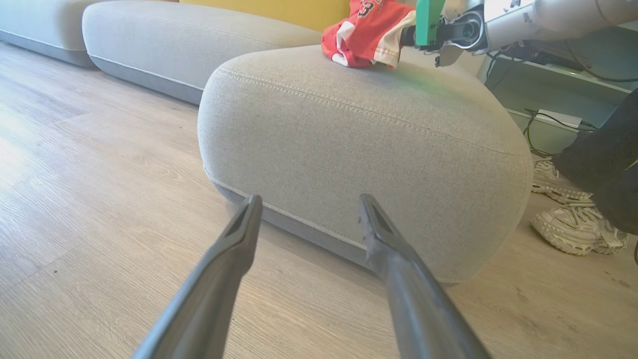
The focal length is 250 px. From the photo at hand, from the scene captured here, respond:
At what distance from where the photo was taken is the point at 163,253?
0.466m

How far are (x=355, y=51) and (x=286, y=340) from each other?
0.483 metres

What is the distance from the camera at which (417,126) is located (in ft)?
1.061

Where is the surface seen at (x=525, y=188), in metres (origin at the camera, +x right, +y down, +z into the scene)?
(0.274, 0.021, 0.315)

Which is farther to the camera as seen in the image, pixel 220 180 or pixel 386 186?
pixel 220 180

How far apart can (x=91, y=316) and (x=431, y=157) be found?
549 mm

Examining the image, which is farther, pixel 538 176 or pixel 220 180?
pixel 538 176

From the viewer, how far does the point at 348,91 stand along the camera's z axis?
1.187ft

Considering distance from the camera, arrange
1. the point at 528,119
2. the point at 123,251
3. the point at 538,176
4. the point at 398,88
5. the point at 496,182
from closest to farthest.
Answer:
the point at 496,182 < the point at 398,88 < the point at 123,251 < the point at 538,176 < the point at 528,119

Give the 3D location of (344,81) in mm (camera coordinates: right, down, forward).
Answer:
(41, -141, 377)

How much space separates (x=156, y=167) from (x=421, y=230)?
68.9 centimetres

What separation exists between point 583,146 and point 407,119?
0.972 meters

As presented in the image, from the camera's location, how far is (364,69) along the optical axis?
0.430 metres

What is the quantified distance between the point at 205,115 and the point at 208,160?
89 millimetres

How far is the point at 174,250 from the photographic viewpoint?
0.475 m

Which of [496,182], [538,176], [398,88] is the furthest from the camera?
[538,176]

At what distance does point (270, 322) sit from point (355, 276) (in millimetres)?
186

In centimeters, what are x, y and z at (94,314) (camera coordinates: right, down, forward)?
(-34.0, 21.8, 35.7)

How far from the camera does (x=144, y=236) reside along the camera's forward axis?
1.605ft

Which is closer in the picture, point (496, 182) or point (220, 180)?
point (496, 182)

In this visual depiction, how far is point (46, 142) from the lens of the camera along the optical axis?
686mm

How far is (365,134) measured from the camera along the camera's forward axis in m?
0.342

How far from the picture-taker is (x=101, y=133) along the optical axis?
2.534 ft
